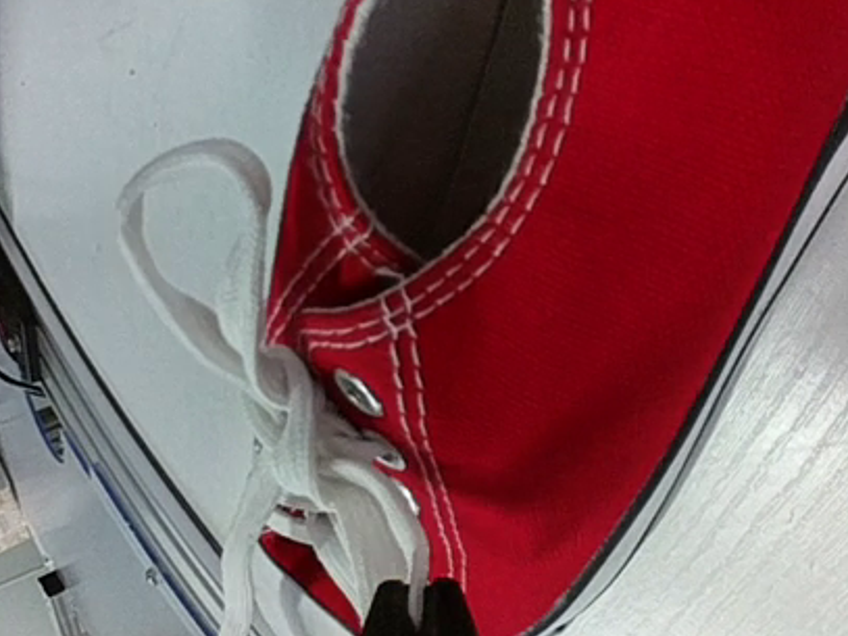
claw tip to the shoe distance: 0.081m
